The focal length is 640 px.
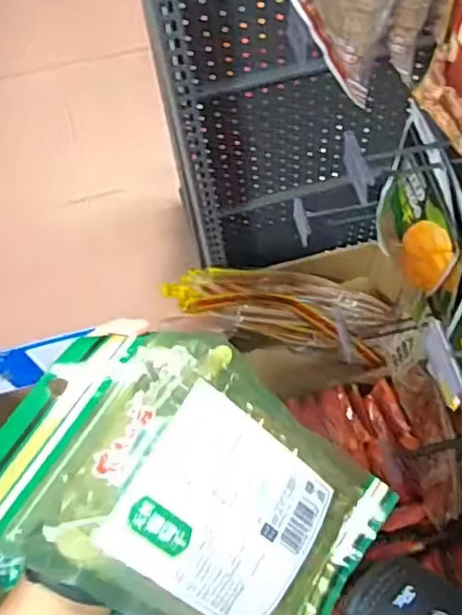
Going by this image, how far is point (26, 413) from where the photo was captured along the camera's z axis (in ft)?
1.139

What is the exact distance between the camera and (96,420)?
0.356 meters

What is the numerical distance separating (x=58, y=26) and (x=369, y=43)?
2103 mm

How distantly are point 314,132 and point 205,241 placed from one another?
262 mm

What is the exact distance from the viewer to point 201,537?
0.371m

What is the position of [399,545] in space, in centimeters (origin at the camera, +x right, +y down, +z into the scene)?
(26.9, 37.8, 102.9)

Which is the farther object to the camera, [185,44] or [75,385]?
[185,44]

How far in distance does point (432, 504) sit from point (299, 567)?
64.1 cm

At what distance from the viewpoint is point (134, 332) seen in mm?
380

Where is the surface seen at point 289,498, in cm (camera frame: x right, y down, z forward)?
(3.6, 11.6, 39.8)

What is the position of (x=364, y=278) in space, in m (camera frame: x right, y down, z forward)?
(0.269, -0.058, 1.263)

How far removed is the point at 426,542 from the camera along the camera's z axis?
40.00 inches

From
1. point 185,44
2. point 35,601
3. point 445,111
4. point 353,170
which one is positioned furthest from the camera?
point 353,170

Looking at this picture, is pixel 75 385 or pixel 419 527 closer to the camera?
pixel 75 385

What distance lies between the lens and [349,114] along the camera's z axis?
101.9 cm

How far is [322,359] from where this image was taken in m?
1.234

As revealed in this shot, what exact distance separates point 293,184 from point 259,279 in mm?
204

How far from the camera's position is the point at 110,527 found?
34.7cm

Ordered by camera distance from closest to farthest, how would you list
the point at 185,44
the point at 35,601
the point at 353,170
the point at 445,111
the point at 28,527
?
the point at 28,527, the point at 35,601, the point at 445,111, the point at 185,44, the point at 353,170

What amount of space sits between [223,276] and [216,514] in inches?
32.89

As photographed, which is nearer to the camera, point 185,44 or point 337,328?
point 185,44

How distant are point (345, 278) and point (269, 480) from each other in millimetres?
913

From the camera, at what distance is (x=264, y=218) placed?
1.198 metres
